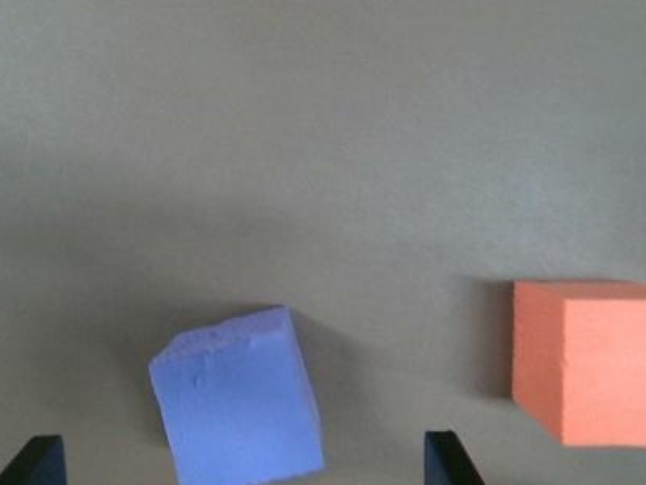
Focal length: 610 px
- Pushing the orange block at x=615, y=357 in a straight line until it touches the light blue block at x=242, y=422: which way does the orange block at x=615, y=357 travel in the camera's view, right or left?
= left
- Would it be a mistake to describe the light blue block at x=242, y=422 as being to the right of the orange block at x=615, y=357 in this photo?
= yes
